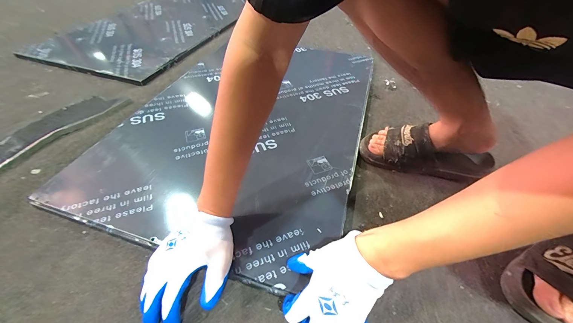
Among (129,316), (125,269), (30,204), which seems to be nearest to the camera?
(129,316)

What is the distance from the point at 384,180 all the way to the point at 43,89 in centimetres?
99.0

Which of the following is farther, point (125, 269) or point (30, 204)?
point (30, 204)

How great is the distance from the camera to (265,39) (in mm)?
302

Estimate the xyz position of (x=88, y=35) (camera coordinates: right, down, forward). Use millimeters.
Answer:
(-757, -480, 943)

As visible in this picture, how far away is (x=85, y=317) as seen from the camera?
350 millimetres

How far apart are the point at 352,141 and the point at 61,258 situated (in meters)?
0.59

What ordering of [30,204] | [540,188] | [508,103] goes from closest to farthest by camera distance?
1. [540,188]
2. [30,204]
3. [508,103]

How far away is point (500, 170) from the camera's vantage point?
0.838 feet

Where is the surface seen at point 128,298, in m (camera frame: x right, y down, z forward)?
(-0.236, 0.203, 0.368)

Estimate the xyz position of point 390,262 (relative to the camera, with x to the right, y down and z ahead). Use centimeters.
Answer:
(11.2, 10.8, 26.4)

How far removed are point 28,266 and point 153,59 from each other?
686 mm

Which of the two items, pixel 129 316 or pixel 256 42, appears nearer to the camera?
pixel 256 42

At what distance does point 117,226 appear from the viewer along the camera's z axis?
1.356ft

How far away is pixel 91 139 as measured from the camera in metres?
0.59

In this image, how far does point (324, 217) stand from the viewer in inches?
17.29

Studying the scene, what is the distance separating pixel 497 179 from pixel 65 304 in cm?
58.0

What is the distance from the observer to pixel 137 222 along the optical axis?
420 millimetres

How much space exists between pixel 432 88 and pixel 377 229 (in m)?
0.28

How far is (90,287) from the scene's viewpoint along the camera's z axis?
377 millimetres

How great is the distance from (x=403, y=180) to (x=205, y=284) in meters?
0.43

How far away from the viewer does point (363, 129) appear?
0.62 meters

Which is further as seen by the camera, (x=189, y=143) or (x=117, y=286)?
(x=189, y=143)
